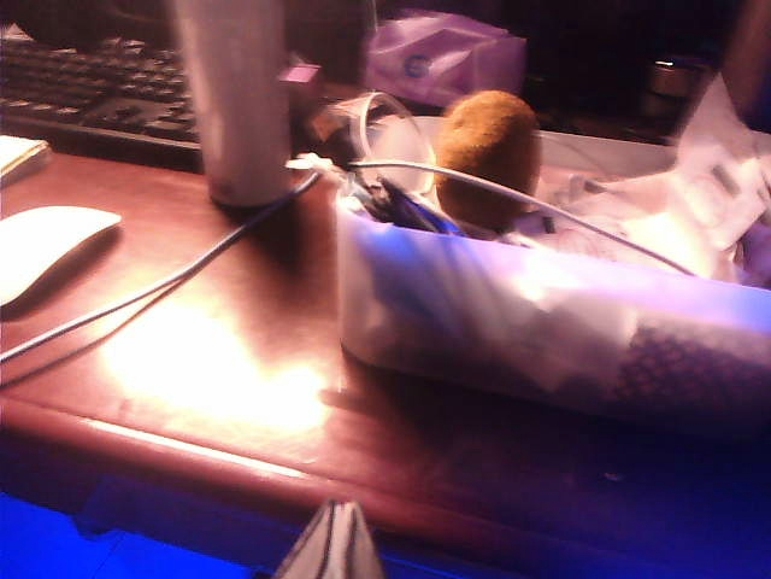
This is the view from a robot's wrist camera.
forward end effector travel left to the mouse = 25cm
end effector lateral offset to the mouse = Left 22cm
